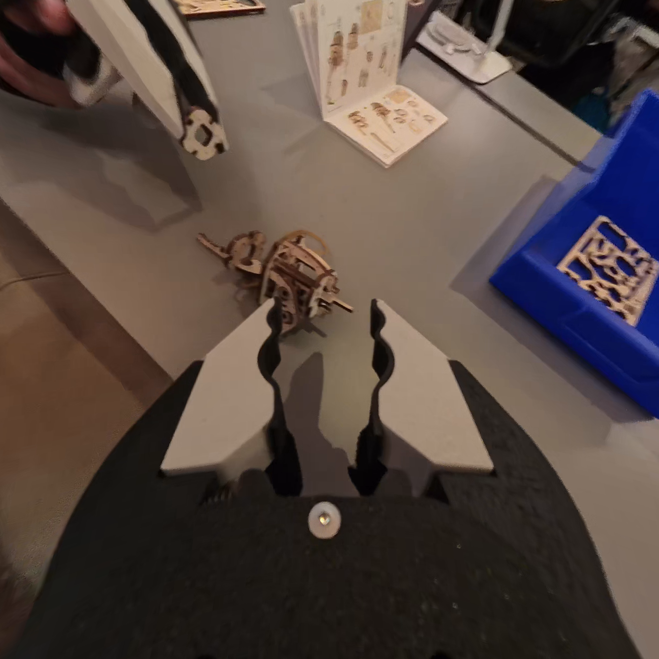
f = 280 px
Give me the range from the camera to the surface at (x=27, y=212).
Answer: About 18.5 cm.
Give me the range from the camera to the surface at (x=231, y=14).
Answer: About 35.5 cm.
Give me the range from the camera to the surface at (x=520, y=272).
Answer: About 22.5 cm.
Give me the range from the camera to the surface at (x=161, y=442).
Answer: About 6.7 cm.
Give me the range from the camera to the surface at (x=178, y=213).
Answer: About 21.4 cm.
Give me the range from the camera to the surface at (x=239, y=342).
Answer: About 10.1 cm.
